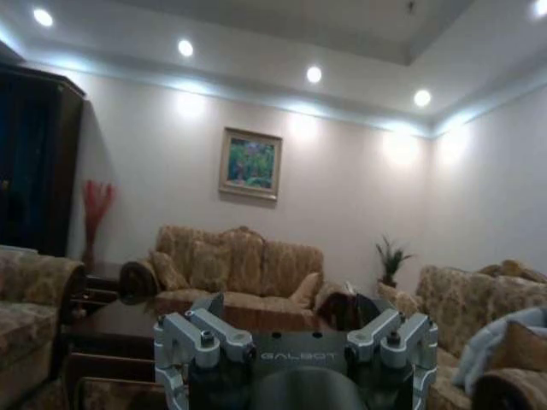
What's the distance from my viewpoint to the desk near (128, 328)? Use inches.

63.6 inches

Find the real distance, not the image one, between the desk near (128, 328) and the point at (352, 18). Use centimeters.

270.8 centimeters

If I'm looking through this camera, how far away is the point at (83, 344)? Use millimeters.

1501 millimeters

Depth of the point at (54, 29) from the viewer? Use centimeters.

322.6 centimeters

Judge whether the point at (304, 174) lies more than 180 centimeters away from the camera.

yes

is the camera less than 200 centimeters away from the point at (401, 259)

no

